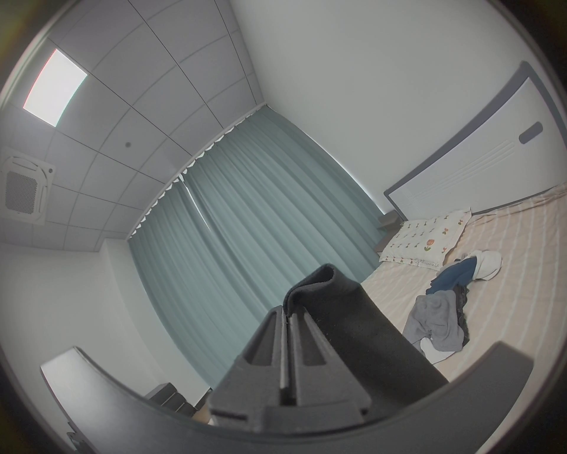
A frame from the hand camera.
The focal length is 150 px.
distance from camera to the spot at 219,195 (m): 1.8
real distance the spot at 219,195 to the spot at 342,105 (m): 1.6
closer to camera (the spot at 342,105 vs the spot at 249,240): spot at 342,105
camera range to the spot at 212,353 (m): 1.6
the spot at 181,259 camera depth (m): 1.8
dist the spot at 270,252 to the spot at 170,243 (m): 1.5
the spot at 270,252 observed depth (m): 1.6
